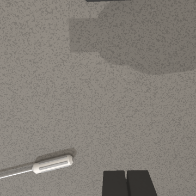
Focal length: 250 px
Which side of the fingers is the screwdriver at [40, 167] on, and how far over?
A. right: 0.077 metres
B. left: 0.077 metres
B. left: 0.077 metres
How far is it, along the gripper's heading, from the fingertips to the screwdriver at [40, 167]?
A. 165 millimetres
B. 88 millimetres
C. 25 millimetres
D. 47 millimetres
A. 165 millimetres
